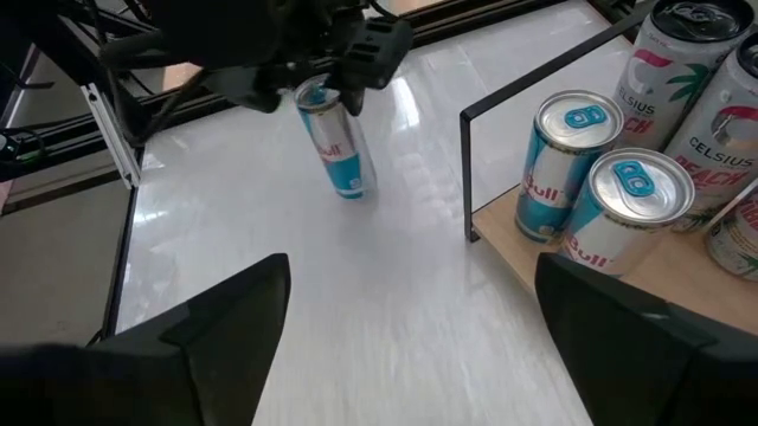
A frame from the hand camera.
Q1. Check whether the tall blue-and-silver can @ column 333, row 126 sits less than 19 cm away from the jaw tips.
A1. No.

